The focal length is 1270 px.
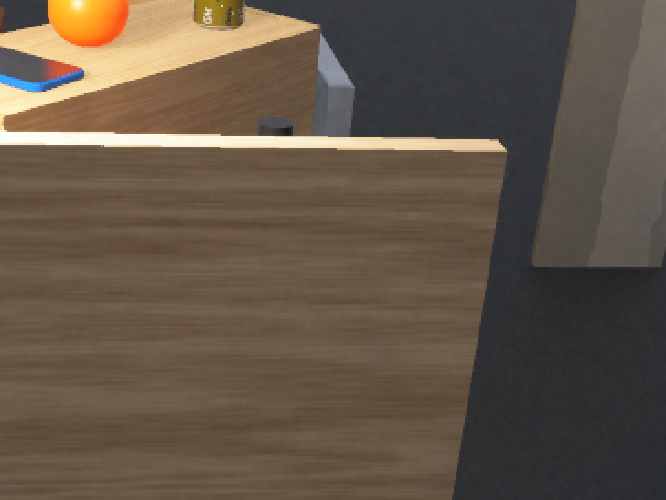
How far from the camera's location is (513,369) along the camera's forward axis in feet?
8.272

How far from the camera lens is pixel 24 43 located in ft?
4.047

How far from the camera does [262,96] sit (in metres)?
1.324

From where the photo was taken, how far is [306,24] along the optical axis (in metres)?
1.380

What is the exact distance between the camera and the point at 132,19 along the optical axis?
4.419ft

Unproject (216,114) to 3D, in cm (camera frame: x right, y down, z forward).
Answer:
(-11.6, -13.4, 126.9)

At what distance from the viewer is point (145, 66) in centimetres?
119.2

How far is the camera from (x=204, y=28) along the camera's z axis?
1335mm

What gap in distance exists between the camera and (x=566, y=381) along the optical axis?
249.2cm

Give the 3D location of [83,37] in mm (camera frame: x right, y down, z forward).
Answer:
(-237, -201, 1209)

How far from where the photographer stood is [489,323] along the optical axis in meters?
2.698
